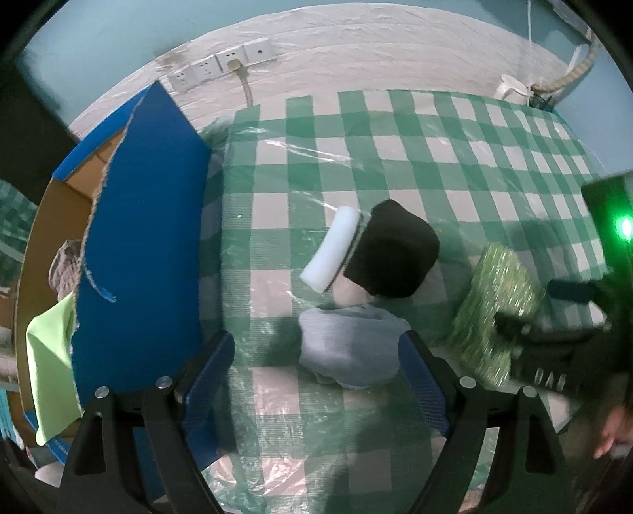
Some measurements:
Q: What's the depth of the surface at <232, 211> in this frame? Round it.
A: 19 centimetres
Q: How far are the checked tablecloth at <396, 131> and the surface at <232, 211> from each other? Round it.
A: 19 centimetres
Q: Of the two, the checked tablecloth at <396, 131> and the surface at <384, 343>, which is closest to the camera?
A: The surface at <384, 343>
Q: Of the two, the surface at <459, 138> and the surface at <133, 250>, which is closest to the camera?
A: The surface at <133, 250>
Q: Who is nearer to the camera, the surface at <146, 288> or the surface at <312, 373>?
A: The surface at <146, 288>
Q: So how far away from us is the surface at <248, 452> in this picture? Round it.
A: 13 centimetres
